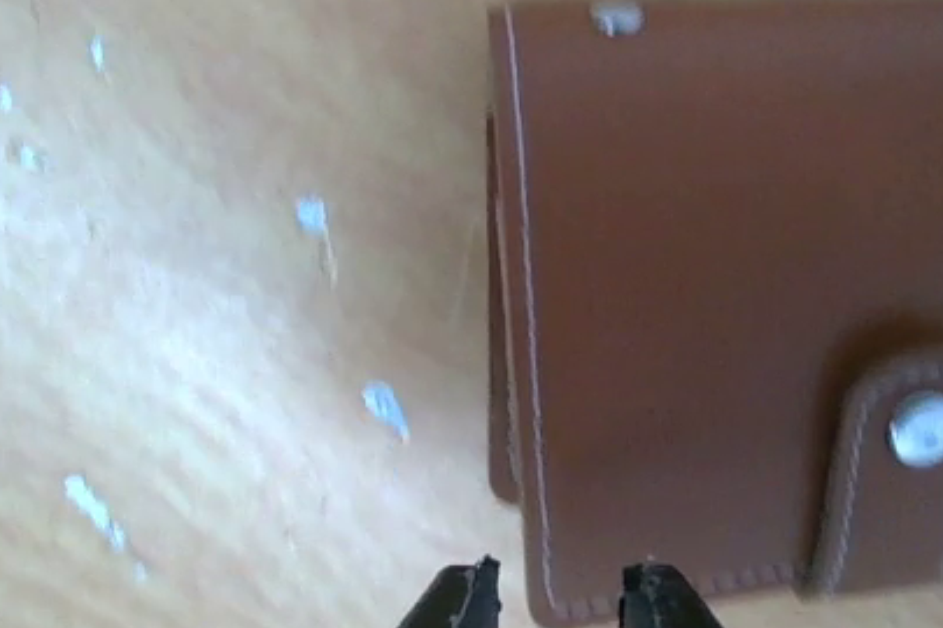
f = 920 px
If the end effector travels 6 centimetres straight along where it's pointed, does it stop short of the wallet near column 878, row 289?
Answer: No.
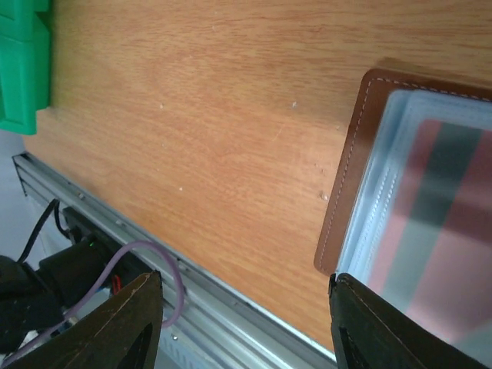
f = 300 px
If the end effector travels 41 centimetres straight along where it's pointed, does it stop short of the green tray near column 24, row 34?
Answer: No.
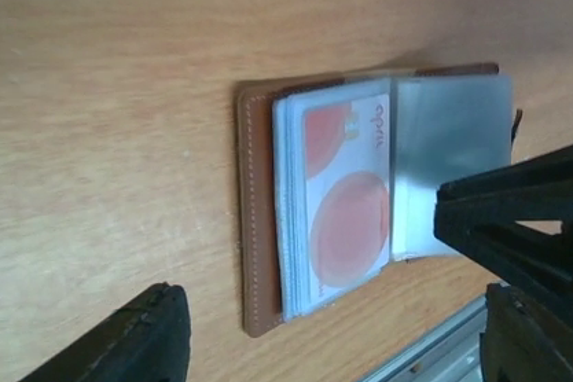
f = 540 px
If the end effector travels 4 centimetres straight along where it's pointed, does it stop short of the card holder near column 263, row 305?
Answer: Yes.
